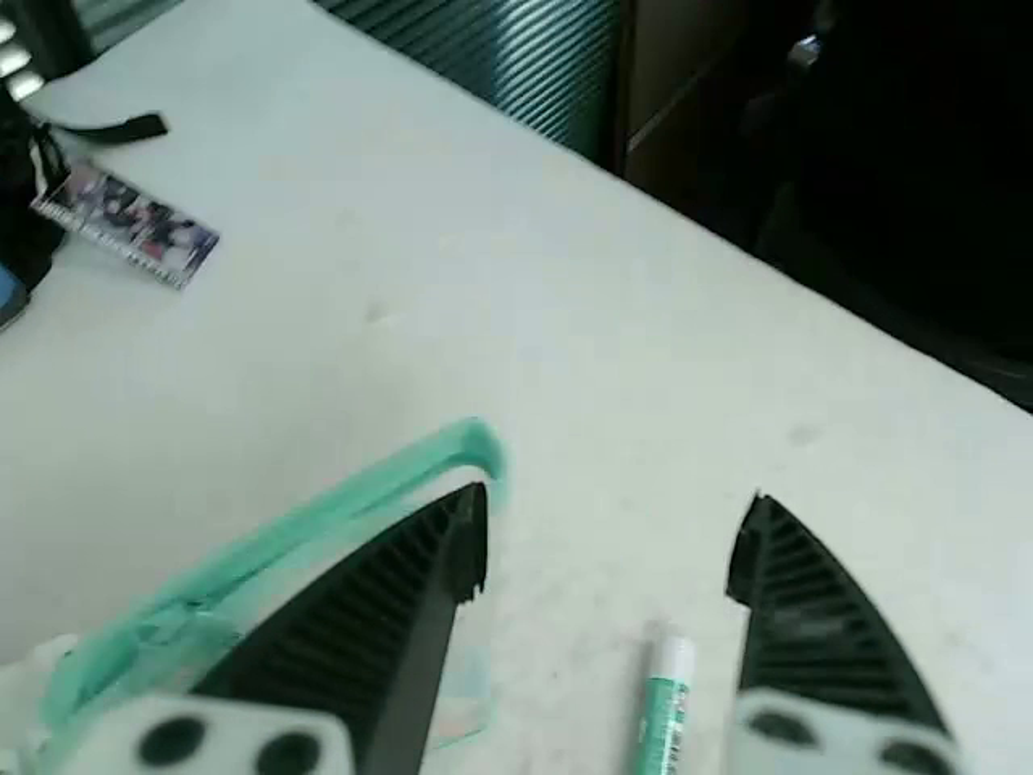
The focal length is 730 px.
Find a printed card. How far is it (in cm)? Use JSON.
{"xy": [125, 218], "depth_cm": 45.4}
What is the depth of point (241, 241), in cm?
48.1
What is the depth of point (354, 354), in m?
0.448
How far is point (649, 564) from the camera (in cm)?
39.3
